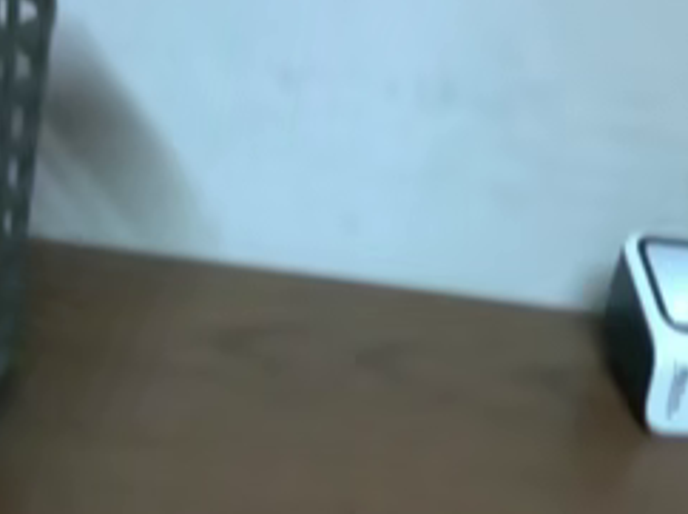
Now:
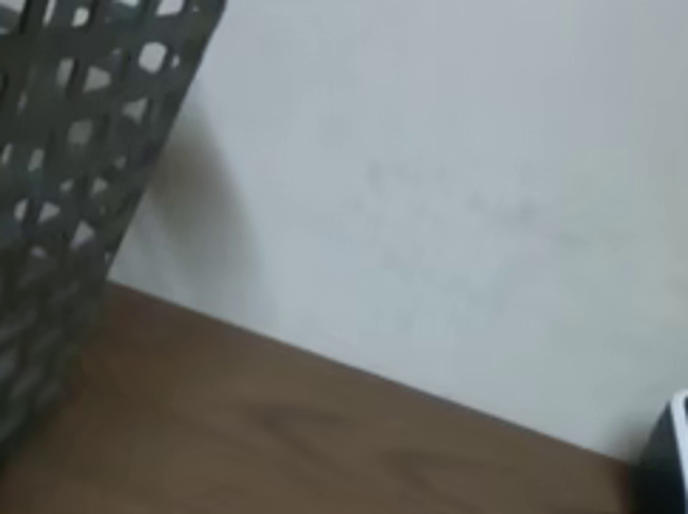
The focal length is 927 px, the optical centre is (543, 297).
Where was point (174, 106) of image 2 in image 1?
[43, 56]
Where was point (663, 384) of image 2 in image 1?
[618, 230]
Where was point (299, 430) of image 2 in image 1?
[266, 346]
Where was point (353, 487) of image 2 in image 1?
[328, 390]
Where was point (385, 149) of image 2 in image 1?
[288, 50]
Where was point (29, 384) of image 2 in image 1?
out of view
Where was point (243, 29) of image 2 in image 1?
out of view
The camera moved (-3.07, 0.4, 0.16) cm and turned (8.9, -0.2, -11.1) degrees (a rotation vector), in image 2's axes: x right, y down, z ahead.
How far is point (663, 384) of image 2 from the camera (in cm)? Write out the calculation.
Match in image 1: (618, 230)
Lens distortion: small
Without the rotation = (618, 230) rotated by (-8.9, 0.2, 11.1) degrees = (619, 389)
Disparity in x = 619 - 663 = -44 px
Pixels from centre = 619 - 543 = 76 px
Depth = (focal length · move right - pixels from centre · move ahead) / disparity = (927 · (-3.07) - 76 · 0.16) / (-44) = (-2845.89 - 12.16) / (-44) = -2858.05 / (-44) = 65.0 cm
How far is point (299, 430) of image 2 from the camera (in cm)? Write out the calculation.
Match in image 1: (266, 346)
Lens distortion: small
Without the rotation = (266, 346) rotated by (-8.9, 0.2, 11.1) degrees = (247, 436)
Disparity in x = 247 - 299 = -52 px
Pixels from centre = 247 - 543 = -296 px
Depth = (focal length · move right - pixels from centre · move ahead) / disparity = (927 · (-3.07) - (-296) · 0.16) / (-52) = (-2845.89 - (-47.36)) / (-52) = -2798.53 / (-52) = 53.8 cm
